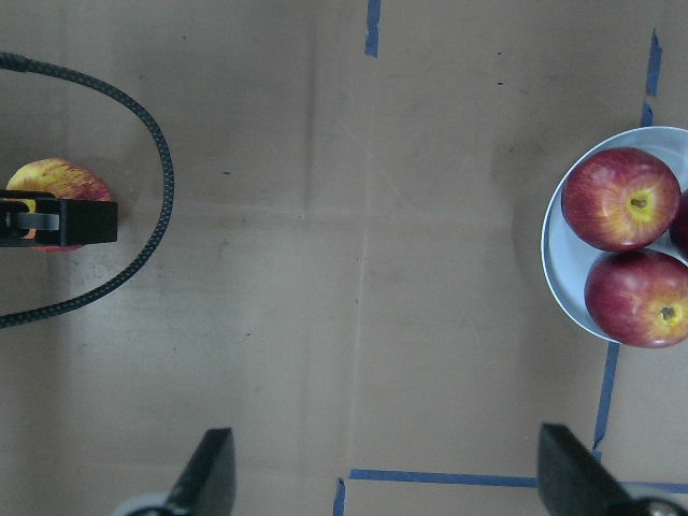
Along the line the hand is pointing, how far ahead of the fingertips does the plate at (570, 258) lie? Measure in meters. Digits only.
0.27

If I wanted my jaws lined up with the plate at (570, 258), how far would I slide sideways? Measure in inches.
7 right

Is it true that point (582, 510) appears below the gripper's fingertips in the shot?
yes

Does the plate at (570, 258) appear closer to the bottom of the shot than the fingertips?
no

